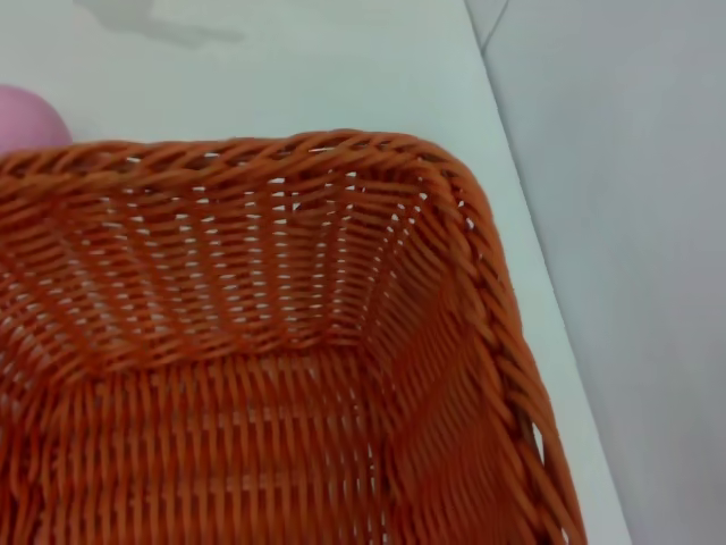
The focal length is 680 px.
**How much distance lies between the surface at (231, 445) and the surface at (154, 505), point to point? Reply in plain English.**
It's about 0.043 meters.

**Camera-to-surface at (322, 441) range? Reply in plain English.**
The camera is 0.347 meters from the surface at (322, 441).

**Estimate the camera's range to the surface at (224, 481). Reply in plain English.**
Somewhere near 0.326 meters.

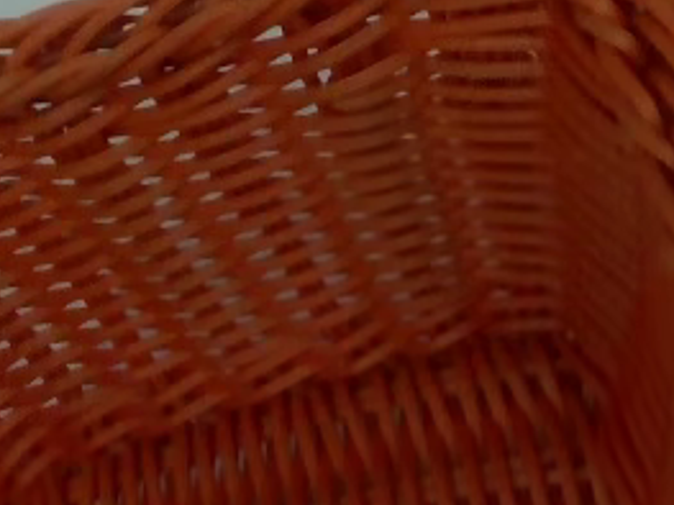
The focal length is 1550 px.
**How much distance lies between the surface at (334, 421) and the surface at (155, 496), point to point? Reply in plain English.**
It's about 0.048 meters.

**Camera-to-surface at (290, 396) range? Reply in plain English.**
The camera is 0.378 meters from the surface at (290, 396).

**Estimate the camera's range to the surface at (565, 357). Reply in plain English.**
Somewhere near 0.349 meters.

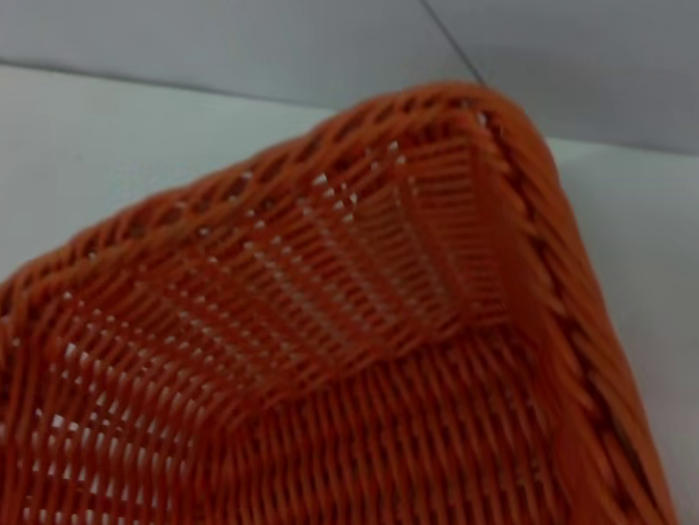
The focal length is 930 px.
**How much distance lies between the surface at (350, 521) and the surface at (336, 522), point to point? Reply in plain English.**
It's about 0.006 meters.

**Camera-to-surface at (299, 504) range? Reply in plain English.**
The camera is 0.372 meters from the surface at (299, 504).

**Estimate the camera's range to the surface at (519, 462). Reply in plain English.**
Somewhere near 0.333 meters.

